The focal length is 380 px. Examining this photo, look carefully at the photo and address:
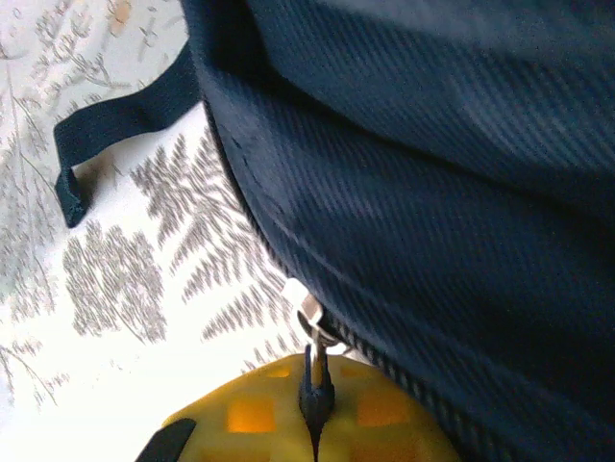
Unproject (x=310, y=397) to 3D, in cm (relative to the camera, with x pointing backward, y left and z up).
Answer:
(-6.7, 0.0, -3.0)

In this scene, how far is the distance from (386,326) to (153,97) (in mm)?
138

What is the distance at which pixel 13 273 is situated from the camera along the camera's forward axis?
19.9 cm

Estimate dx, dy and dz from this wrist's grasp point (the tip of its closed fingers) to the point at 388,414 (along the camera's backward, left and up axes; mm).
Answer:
(29, -12, 4)

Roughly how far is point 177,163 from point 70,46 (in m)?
0.112

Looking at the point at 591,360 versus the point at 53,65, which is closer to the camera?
the point at 591,360

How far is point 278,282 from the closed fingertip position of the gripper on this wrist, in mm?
40

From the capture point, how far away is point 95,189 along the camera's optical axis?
17.6cm

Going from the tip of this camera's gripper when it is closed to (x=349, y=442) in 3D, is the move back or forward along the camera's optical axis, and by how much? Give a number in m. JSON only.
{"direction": "back", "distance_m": 0.037}

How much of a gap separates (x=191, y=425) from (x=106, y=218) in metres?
0.137

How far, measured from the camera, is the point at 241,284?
0.439 ft

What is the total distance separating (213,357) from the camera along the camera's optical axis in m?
0.135

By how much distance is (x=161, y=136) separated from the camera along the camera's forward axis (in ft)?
0.526

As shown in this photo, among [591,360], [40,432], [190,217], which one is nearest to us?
[591,360]

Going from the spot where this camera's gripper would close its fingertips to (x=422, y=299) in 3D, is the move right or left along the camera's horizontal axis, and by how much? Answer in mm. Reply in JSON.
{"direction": "right", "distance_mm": 25}

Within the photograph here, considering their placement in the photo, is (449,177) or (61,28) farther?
(61,28)

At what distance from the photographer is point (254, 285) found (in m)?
0.131

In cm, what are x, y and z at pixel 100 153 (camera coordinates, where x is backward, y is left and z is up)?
(-17.7, 10.0, 3.7)

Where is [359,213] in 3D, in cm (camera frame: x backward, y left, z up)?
(-9.2, -1.2, 0.4)

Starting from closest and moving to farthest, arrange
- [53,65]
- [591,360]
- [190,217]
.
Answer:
1. [591,360]
2. [190,217]
3. [53,65]

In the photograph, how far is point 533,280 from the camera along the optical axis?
8.1cm

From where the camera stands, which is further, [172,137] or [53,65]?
[53,65]

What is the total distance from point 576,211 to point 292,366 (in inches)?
2.83

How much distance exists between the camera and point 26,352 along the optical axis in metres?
0.186

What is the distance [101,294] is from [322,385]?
0.437 feet

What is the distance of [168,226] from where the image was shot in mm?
152
